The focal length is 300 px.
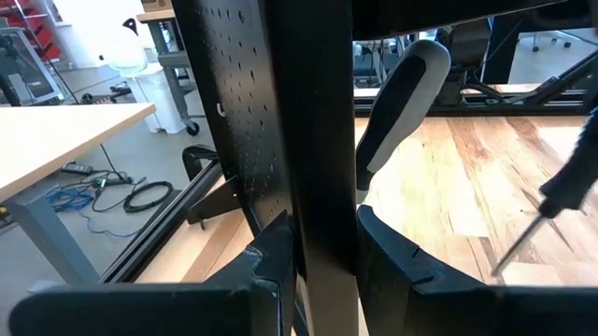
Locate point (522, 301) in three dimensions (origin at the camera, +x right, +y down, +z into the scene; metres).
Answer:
(0.026, 0.015, 0.035)

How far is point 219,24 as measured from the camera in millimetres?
132

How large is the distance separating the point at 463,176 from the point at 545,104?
28.3 centimetres

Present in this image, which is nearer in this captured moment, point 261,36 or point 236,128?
point 261,36

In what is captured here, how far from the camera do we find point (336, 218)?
0.280ft

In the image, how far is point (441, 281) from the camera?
0.192ft

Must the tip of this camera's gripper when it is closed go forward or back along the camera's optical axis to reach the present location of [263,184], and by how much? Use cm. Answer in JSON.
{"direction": "forward", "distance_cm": 4.3}

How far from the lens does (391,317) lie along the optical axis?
69 millimetres

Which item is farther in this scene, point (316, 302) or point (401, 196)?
point (401, 196)

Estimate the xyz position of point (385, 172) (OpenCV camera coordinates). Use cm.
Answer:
(11.5, 0.2, 41.6)

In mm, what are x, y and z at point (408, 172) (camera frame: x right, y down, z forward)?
(145, 2, 411)

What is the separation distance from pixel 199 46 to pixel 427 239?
0.275m

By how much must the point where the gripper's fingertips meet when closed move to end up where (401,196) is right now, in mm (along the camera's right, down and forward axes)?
(112, 13, 261)

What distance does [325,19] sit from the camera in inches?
2.42

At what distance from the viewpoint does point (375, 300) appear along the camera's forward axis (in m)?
0.080

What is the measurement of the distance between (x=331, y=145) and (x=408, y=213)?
0.976ft

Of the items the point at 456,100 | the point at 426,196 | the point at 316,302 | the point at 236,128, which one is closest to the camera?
the point at 316,302

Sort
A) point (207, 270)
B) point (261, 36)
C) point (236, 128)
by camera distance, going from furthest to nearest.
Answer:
point (207, 270) → point (236, 128) → point (261, 36)

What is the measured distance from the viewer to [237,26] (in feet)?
0.323

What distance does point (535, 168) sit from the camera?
1.267ft

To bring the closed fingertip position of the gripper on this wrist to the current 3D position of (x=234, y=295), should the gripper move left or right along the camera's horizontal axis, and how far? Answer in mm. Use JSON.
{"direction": "left", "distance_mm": 18}

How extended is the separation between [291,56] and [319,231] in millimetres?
47

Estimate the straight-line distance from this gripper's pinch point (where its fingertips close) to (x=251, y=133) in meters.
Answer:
0.056

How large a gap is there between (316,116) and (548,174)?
0.431m

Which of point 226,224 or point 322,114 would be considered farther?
point 226,224

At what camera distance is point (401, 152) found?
17.88 inches
